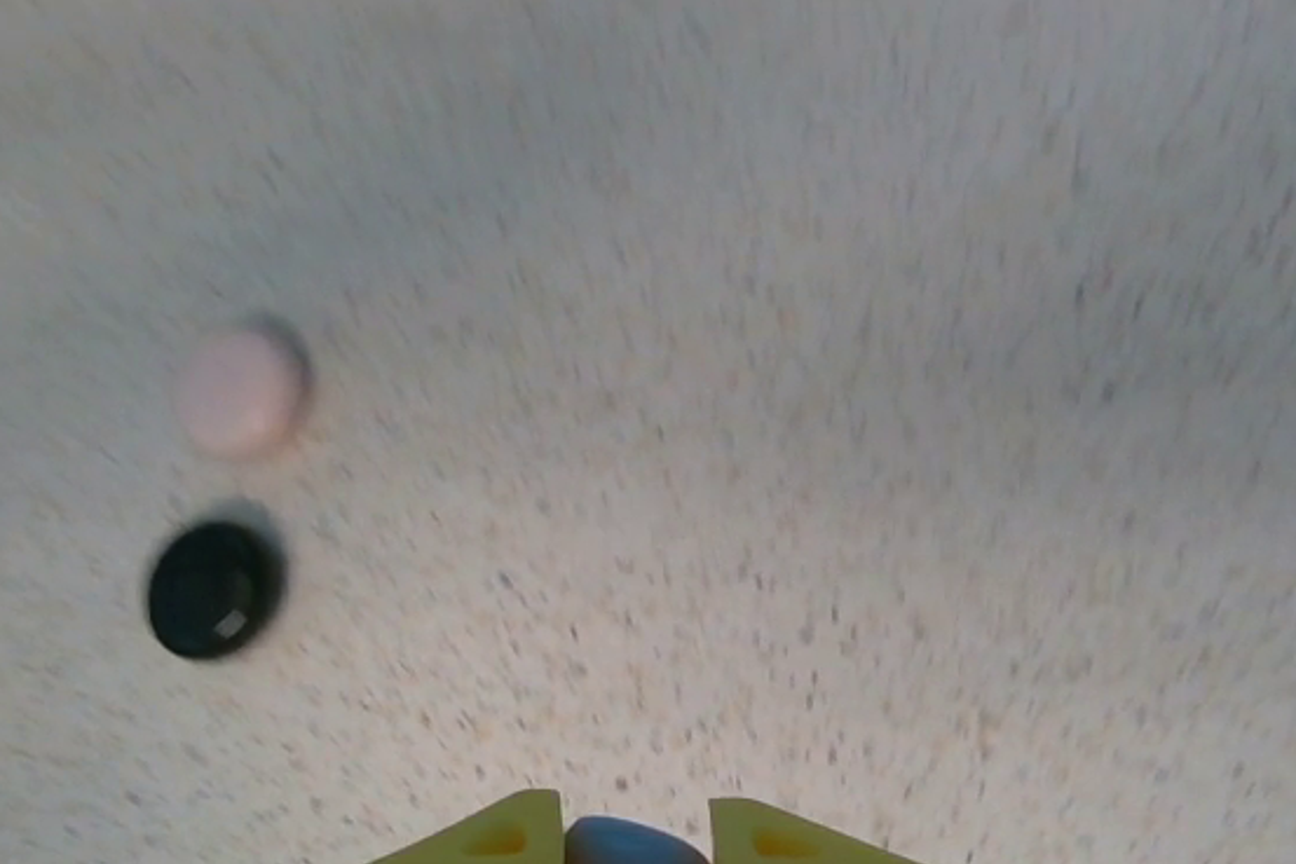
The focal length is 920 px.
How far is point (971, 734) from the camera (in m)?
0.252
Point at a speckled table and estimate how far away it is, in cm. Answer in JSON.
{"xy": [931, 406], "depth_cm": 27.3}
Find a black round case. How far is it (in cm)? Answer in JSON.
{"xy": [214, 588], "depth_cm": 30.5}
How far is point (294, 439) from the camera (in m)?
0.331
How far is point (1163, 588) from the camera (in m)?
0.246
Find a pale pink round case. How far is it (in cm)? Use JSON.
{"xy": [244, 387], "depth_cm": 31.9}
